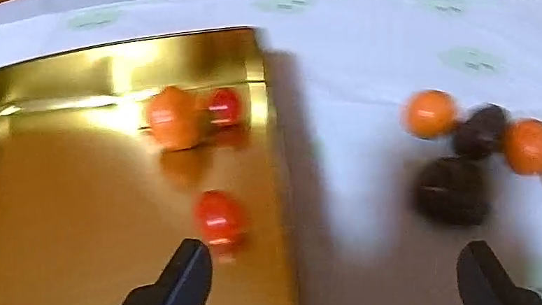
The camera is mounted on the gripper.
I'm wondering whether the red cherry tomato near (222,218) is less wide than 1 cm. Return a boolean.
false
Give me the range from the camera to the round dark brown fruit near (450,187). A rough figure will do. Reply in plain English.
Approximately 24 cm.
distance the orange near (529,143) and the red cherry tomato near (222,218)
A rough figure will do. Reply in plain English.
approx 20 cm
